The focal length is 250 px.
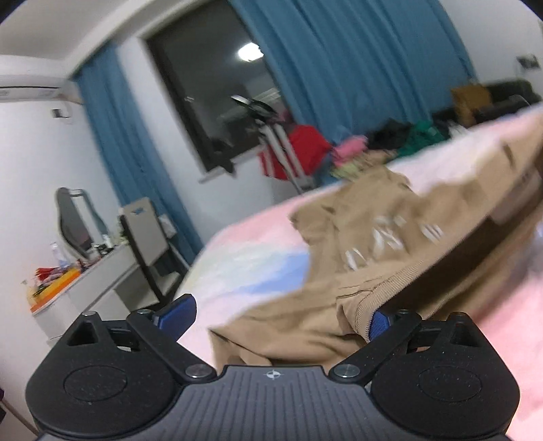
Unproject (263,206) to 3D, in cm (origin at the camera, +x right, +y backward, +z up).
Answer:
(-6.3, -182.7, 22.2)

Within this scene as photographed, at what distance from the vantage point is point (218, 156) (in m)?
1.798

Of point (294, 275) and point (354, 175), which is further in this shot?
point (354, 175)

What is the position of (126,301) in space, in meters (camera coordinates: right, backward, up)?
(-0.882, -1.315, -0.389)

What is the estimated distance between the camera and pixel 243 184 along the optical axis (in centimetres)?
179.5

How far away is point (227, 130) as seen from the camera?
177.9 cm

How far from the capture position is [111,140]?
5.242ft

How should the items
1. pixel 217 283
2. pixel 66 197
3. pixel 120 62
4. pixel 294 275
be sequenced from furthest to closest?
pixel 120 62
pixel 66 197
pixel 217 283
pixel 294 275

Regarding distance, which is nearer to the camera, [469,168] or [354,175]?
[469,168]

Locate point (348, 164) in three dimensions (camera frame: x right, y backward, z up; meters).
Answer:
(0.433, -1.346, 0.414)

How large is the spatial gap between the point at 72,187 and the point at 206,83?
1.253 meters

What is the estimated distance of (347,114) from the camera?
1.467 metres

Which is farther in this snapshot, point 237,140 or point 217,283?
point 237,140

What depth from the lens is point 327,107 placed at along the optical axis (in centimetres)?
145.7

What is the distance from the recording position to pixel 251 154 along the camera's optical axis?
1.711m

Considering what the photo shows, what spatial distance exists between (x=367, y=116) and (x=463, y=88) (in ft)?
2.475

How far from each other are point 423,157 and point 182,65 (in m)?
1.902

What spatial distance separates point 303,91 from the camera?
56.79 inches

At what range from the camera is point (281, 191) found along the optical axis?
1774 mm

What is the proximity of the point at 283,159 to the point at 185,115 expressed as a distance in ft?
3.622

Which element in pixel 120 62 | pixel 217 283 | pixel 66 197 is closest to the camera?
pixel 217 283

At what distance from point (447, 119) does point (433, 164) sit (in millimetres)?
1337

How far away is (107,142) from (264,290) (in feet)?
6.482
